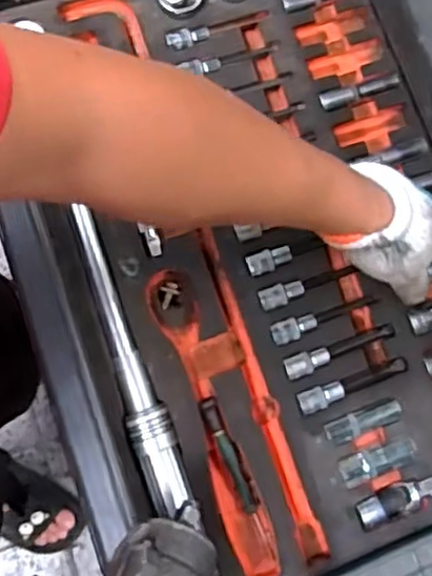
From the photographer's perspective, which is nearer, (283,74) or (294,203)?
(294,203)

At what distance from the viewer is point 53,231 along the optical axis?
569 millimetres

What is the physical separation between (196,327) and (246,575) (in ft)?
0.640

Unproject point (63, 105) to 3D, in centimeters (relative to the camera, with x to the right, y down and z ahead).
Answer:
(-6.8, -8.2, 31.2)

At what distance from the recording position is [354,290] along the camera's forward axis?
0.622 metres

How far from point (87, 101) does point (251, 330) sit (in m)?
0.319

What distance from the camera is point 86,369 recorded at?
548 millimetres

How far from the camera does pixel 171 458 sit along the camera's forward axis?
57.4cm

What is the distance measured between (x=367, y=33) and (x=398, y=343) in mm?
287

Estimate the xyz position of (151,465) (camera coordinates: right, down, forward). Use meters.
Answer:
(-0.048, 0.133, 0.571)

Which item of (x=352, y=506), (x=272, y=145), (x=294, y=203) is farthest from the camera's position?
(x=352, y=506)

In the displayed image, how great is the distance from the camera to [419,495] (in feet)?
1.930

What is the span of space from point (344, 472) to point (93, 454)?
7.90 inches

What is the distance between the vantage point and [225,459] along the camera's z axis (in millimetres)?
595

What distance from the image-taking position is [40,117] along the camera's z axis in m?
0.311

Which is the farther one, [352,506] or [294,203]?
[352,506]

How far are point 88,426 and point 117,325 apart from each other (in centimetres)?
8.2

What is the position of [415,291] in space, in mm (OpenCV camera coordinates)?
(161, 2, 565)

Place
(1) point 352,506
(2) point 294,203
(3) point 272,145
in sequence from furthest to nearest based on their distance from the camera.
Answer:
(1) point 352,506
(2) point 294,203
(3) point 272,145

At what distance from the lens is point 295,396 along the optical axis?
23.25 inches

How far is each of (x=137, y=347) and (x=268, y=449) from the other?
132 millimetres

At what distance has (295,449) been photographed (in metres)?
0.583
